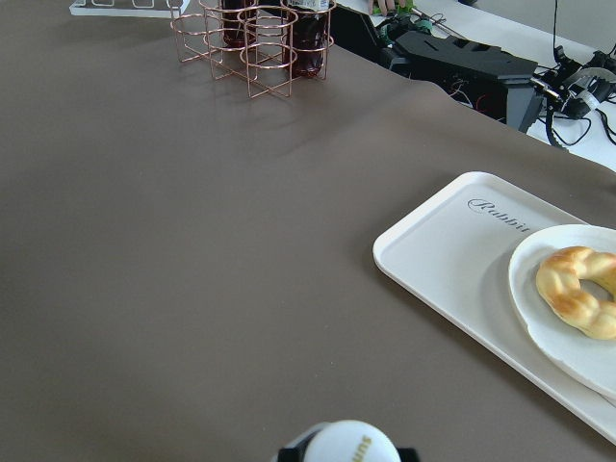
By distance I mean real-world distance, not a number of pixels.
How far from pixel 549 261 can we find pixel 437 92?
14.95 inches

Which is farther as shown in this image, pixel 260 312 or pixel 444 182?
pixel 444 182

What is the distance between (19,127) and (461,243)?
0.612m

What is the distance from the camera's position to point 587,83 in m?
0.855

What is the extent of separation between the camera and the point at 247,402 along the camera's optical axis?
0.359 metres

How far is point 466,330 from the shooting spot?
401mm

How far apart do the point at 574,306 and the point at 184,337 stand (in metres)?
0.351

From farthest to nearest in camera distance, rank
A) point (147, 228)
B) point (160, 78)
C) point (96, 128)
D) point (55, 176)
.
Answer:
point (160, 78), point (96, 128), point (55, 176), point (147, 228)

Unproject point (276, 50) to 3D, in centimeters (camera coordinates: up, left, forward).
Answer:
(33.0, 6.0, 81.9)

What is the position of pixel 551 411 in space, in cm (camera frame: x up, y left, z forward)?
(-14.8, -19.7, 36.0)

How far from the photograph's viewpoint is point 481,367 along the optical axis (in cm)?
38.6

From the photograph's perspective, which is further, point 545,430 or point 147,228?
point 147,228

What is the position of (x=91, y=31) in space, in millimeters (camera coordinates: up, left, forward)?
(386, 423, 864)

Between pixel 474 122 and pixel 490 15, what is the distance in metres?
0.802

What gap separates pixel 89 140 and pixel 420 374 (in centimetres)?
51.9

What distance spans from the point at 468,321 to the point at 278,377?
18.4 centimetres

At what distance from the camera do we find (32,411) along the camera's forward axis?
0.348 meters

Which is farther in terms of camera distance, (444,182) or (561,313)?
(444,182)

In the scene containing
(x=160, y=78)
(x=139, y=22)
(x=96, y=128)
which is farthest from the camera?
(x=139, y=22)

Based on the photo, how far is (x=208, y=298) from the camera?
0.429 m

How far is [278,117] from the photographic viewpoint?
661 millimetres

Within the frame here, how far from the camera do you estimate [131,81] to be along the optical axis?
729 millimetres

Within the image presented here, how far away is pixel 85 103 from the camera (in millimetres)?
676
